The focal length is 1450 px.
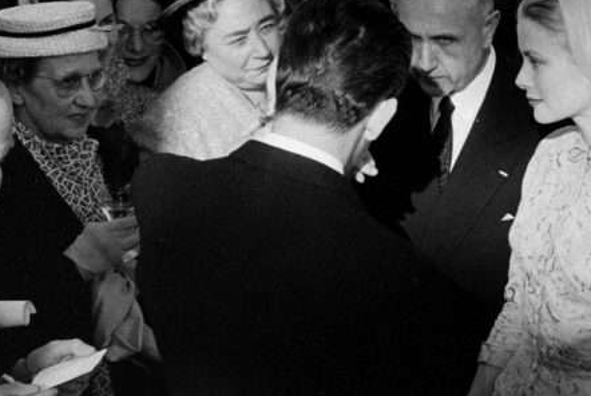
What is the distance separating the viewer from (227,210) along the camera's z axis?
2.39 meters

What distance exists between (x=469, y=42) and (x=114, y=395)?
3.79 ft

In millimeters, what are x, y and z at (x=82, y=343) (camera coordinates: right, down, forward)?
(-421, 286, 2936)

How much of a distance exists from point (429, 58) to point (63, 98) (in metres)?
0.87

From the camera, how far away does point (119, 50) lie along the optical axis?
4117 mm

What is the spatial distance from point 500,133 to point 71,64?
102cm

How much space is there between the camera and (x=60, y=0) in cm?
387

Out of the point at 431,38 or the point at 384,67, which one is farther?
the point at 431,38

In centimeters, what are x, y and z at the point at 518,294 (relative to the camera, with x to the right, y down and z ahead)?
(46, 20, 296)

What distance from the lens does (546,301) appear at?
2.85 meters

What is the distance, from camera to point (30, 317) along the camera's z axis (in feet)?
10.0

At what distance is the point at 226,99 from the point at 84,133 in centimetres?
35

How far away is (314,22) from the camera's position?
2.50m

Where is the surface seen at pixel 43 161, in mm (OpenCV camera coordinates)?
(-580, -87, 3396)

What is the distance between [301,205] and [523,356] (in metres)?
0.78

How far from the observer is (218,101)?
3570 mm

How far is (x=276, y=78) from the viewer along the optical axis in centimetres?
252

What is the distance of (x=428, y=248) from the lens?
3.37m

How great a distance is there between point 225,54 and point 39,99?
486mm

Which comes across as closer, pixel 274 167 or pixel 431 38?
pixel 274 167
